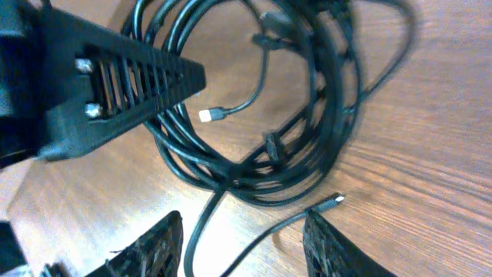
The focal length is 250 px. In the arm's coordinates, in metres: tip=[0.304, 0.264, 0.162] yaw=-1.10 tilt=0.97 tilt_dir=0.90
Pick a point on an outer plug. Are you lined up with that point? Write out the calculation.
Outer plug: at (336, 199)
Going straight down, the gripper lands at: (341, 241)
Gap right in the image: about 0.001 m
Gap up in the image: about 0.038 m
Image right, in the arm's axes = (cos(yaw), sin(yaw)) = (cos(-1.10), sin(-1.10)) = (0.454, -0.891)
Image up, in the arm's axes = (-sin(yaw), cos(yaw)) = (0.891, 0.454)
Move = gap right * image right + gap up * image up = 0.001 * (0.454, -0.891) + 0.038 * (0.891, 0.454) = (0.034, 0.016) m
Target = tip + move = (0.304, 0.264) + (0.034, 0.016) = (0.338, 0.280) m
Distance to move = sqrt(0.034^2 + 0.016^2) = 0.038 m
Lined up (within 0.02 m)? 0.038 >= 0.02, so no
